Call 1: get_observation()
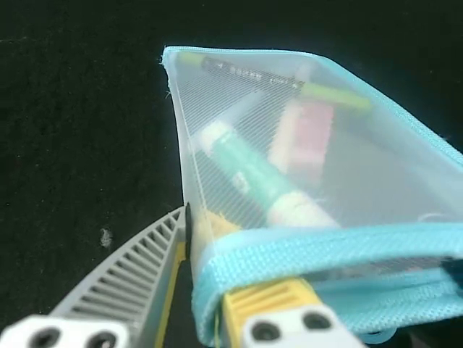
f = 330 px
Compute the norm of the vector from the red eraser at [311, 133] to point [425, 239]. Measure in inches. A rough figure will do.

Around 5 inches, point to point.

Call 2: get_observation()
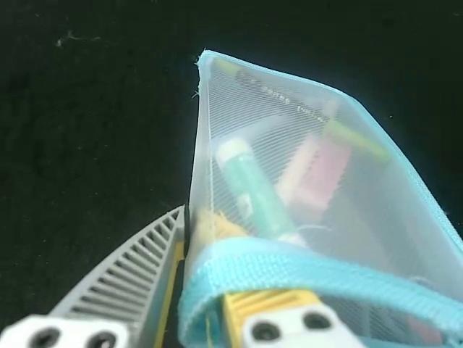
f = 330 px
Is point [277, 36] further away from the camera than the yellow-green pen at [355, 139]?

yes

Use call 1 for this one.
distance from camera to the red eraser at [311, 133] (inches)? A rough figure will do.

It's 9 inches away.

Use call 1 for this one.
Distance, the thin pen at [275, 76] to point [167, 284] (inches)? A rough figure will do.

Best guess: 8 inches.

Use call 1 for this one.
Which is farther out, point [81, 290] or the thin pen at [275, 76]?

The thin pen at [275, 76], I'd say.

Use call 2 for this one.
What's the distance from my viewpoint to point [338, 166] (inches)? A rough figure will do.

9 inches.

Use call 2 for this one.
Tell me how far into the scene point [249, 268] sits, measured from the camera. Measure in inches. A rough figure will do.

4 inches, roughly.

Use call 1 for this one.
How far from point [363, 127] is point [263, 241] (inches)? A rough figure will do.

That's roughly 7 inches.

